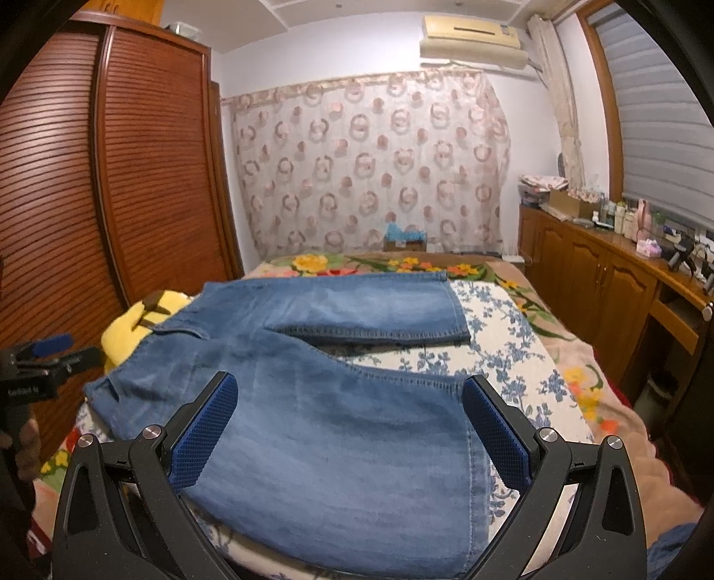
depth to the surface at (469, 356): 0.32 m
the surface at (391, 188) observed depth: 2.01 m
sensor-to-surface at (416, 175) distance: 1.93 m
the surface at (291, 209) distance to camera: 2.18 m
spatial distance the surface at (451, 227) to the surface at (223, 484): 2.18 m
